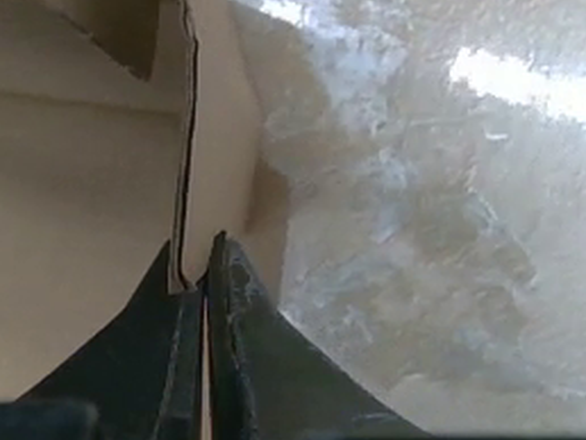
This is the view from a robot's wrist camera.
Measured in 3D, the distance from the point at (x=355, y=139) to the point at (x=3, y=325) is 4.2in.
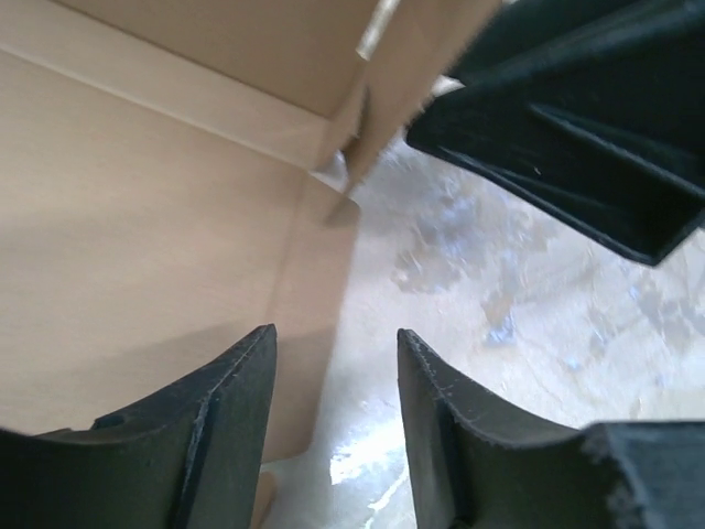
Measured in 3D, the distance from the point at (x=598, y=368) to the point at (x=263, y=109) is 8.7in.
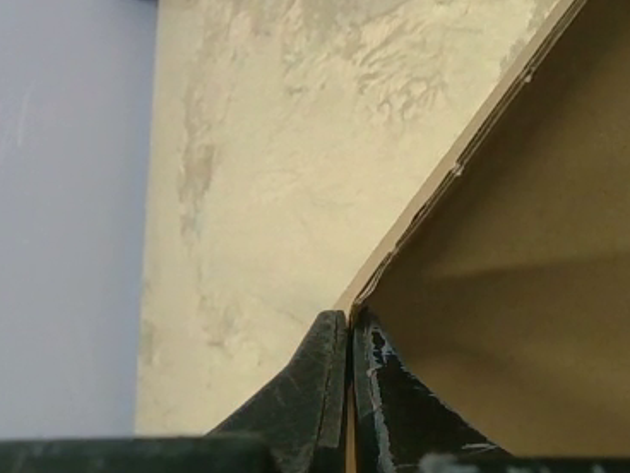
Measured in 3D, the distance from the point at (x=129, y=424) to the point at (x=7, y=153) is 11.7in.
